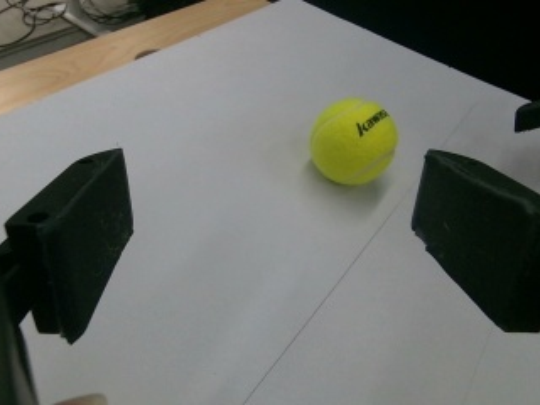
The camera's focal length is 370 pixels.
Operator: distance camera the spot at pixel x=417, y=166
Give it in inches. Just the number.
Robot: 13.3
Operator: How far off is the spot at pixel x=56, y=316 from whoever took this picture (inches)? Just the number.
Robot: 2.8
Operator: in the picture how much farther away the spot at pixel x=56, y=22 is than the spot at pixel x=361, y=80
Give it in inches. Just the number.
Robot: 53.2
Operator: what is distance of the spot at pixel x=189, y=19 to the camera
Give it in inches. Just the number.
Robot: 20.2
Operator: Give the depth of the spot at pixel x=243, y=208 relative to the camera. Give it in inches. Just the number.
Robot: 10.7
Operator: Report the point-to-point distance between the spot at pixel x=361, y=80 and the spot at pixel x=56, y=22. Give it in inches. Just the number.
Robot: 76.8
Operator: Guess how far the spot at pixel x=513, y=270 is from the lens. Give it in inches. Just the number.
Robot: 2.9
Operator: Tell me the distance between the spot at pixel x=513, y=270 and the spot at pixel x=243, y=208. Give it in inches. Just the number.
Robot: 8.3
